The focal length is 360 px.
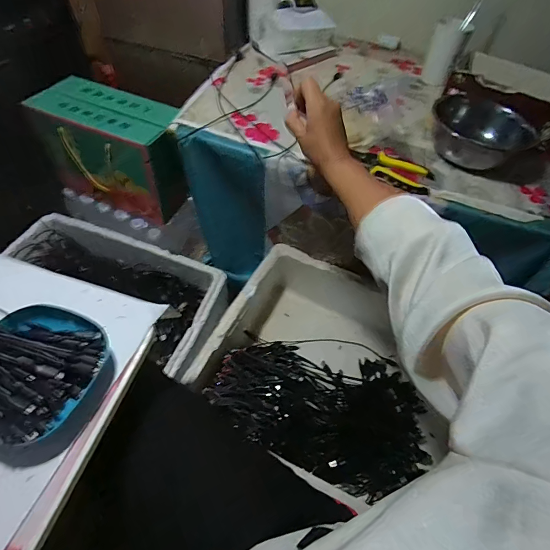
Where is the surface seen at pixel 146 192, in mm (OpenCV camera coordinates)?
(-312, -201, 865)

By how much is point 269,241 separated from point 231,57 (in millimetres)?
424

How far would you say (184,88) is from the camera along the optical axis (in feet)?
2.933

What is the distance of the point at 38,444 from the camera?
34.5 centimetres

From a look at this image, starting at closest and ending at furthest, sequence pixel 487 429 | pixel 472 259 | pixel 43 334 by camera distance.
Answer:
1. pixel 487 429
2. pixel 472 259
3. pixel 43 334

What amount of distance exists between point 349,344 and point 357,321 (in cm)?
6.7

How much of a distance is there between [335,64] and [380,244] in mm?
707

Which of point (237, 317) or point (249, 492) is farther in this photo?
point (237, 317)

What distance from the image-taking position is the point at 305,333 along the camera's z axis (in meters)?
0.872

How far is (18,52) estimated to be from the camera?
2.539ft

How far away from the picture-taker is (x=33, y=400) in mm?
351

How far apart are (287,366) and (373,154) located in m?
0.429

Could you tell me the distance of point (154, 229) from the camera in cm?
90.6

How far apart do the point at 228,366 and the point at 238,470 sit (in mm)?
222

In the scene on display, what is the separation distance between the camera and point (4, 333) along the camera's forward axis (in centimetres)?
38.4

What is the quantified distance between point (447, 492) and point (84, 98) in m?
0.977

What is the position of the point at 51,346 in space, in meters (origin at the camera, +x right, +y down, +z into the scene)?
(-0.244, 0.078, 0.389)

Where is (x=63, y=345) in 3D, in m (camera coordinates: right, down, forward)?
(-0.233, 0.078, 0.392)

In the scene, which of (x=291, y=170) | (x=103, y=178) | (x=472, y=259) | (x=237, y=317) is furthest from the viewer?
(x=103, y=178)

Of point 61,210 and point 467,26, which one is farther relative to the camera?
point 61,210

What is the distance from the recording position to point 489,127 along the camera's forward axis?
2.187ft

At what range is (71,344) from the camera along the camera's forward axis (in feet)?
1.295

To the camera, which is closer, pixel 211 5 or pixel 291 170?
pixel 291 170
